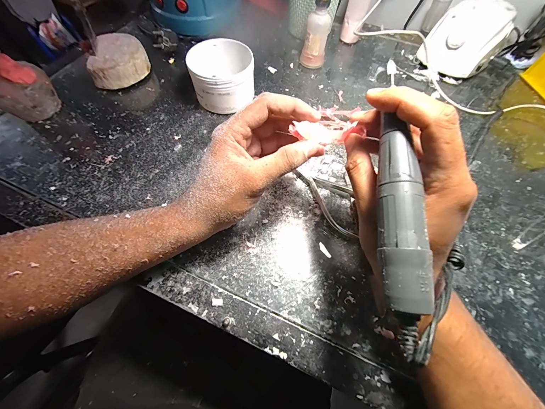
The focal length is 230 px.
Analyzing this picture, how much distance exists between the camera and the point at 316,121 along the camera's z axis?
8.00 inches

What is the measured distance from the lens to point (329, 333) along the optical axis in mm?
225

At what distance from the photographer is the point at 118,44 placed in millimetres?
364

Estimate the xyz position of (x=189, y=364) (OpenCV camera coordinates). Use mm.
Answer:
(-140, 270, 385)

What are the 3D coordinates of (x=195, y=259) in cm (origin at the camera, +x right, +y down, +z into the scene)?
(-8.4, 6.0, 25.1)

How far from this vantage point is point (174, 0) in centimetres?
39.2

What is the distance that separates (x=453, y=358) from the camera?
15.5cm

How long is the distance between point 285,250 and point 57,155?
0.333 metres

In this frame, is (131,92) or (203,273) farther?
(131,92)

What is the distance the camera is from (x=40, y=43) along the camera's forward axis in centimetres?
62.7

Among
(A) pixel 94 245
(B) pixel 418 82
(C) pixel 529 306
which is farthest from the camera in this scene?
(B) pixel 418 82

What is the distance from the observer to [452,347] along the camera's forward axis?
155mm

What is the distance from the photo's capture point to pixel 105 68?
34.1 centimetres

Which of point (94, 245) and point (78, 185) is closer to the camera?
point (94, 245)

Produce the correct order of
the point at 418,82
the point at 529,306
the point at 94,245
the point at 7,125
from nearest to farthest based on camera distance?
the point at 94,245, the point at 529,306, the point at 7,125, the point at 418,82

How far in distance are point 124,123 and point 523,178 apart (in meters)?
0.573

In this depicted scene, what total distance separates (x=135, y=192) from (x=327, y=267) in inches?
9.87

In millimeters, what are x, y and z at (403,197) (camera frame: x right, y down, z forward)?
(77, -4, 134)

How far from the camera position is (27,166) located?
30.1cm

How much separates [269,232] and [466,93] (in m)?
0.427

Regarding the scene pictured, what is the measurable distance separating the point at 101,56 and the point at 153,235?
0.330m

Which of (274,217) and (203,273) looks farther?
(274,217)

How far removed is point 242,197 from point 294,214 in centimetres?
10.7
